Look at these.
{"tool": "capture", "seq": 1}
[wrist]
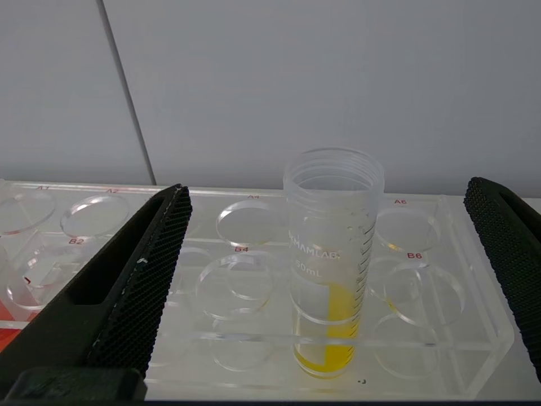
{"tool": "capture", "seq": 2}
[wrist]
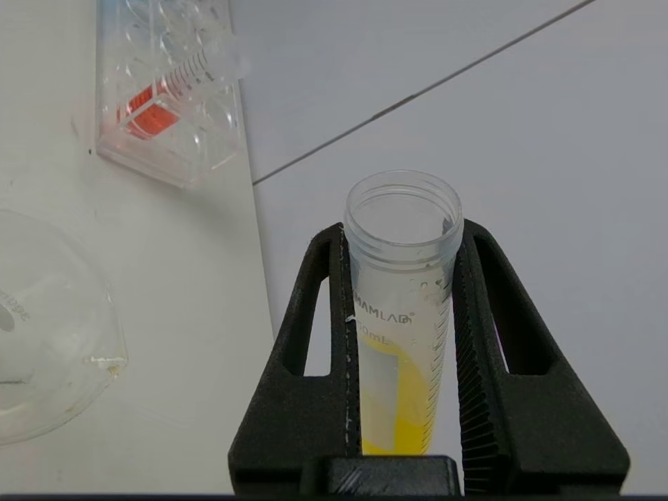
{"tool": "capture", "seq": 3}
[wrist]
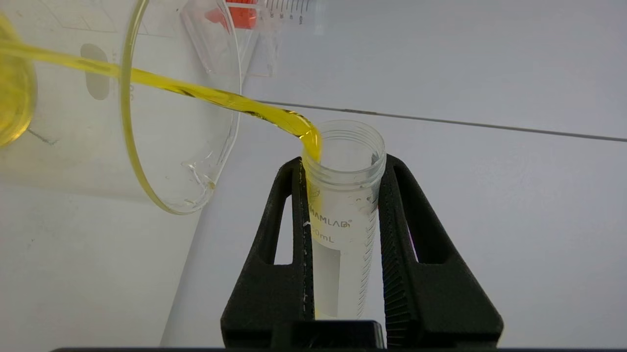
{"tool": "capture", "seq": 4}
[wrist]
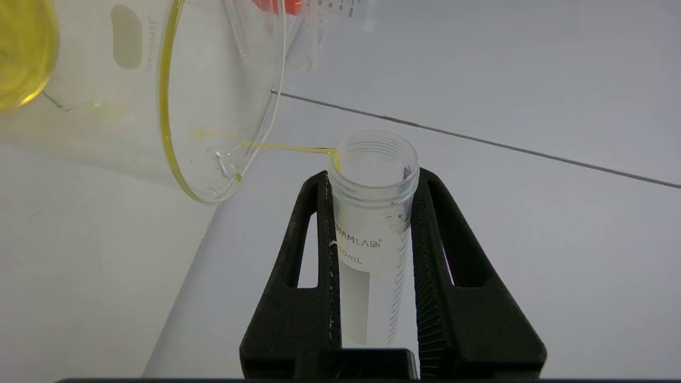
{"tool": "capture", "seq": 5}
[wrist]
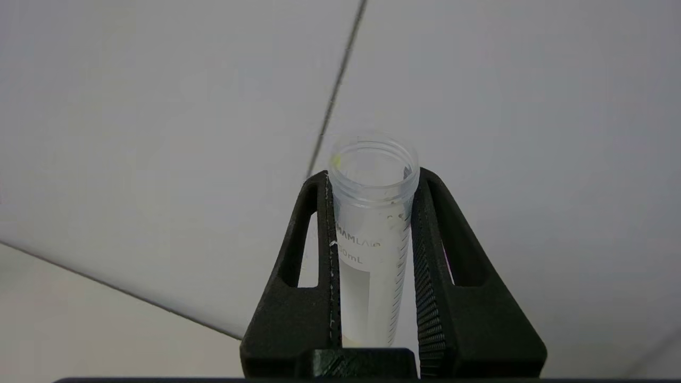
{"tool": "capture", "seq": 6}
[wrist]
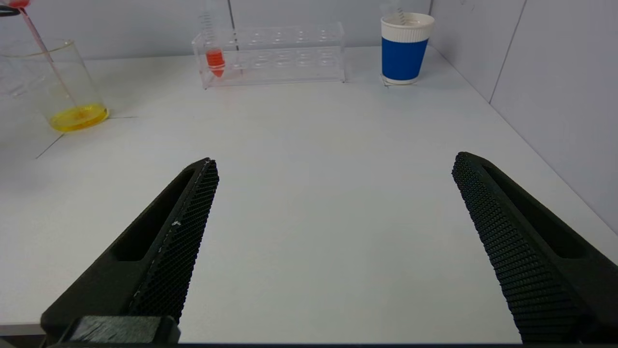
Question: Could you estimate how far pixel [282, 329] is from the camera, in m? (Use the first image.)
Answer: 0.190

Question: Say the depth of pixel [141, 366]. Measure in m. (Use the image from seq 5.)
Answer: 0.390

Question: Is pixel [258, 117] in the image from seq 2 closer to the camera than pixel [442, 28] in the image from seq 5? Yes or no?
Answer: no

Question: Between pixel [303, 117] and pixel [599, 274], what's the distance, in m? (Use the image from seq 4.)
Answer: 0.381

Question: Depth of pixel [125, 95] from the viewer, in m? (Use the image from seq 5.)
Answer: 0.334

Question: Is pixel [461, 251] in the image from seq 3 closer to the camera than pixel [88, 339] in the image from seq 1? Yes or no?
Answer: no

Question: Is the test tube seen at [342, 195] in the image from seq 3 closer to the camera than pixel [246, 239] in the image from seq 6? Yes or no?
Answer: yes

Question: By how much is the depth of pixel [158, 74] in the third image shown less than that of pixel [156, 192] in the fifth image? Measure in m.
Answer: 0.127

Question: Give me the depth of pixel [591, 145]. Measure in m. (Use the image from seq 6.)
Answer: 0.285

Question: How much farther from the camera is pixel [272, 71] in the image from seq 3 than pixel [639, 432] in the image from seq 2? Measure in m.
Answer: 0.201

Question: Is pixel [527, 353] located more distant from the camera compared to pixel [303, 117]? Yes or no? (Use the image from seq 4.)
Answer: no

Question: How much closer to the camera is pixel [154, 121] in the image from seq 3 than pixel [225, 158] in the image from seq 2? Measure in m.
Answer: 0.210

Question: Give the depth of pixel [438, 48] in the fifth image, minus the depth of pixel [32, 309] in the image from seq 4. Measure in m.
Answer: 0.092

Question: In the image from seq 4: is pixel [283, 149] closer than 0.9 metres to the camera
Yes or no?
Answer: yes

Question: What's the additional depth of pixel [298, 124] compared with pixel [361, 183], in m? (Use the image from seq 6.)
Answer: 0.095

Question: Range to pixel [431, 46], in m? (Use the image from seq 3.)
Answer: 0.484

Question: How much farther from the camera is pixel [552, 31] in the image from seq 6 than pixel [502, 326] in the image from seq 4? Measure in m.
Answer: 0.227

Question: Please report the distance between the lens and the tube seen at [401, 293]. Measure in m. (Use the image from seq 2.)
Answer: 0.117

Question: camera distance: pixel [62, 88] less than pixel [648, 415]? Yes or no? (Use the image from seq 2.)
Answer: no

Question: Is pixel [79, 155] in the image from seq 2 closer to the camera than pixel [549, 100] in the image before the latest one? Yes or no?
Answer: no

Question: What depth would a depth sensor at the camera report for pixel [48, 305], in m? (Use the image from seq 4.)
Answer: 0.184

